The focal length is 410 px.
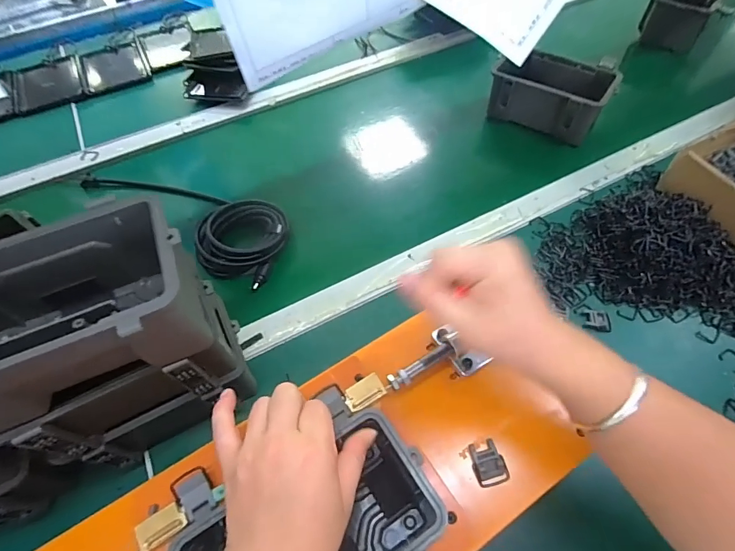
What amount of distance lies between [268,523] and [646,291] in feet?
1.56

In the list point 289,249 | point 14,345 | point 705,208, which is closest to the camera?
point 14,345

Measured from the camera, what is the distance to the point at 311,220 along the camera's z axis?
89.2 centimetres

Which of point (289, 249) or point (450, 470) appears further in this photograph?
point (289, 249)

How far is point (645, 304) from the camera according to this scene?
1.592 ft

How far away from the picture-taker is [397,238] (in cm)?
91.0

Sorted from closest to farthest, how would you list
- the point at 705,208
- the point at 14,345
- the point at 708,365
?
the point at 14,345
the point at 708,365
the point at 705,208

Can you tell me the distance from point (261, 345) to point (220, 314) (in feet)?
0.27

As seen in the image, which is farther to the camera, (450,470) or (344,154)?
(344,154)

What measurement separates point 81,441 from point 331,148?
675 millimetres

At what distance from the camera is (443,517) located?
285 millimetres

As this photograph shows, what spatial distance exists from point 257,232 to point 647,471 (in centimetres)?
46.9

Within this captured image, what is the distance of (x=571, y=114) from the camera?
597mm

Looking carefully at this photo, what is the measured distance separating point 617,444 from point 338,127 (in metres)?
0.73

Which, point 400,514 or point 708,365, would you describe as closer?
point 400,514

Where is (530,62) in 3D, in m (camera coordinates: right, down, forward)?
(0.266, -0.346, 0.671)

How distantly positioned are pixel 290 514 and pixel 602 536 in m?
0.30

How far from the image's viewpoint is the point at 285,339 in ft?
1.58

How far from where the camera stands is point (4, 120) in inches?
29.75

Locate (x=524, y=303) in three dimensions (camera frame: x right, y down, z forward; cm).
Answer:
(9.7, 1.7, 25.5)

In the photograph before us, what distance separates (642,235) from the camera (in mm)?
487

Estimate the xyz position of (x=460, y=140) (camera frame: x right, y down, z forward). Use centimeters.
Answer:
(18.5, -26.7, 81.2)

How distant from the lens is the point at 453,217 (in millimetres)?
866
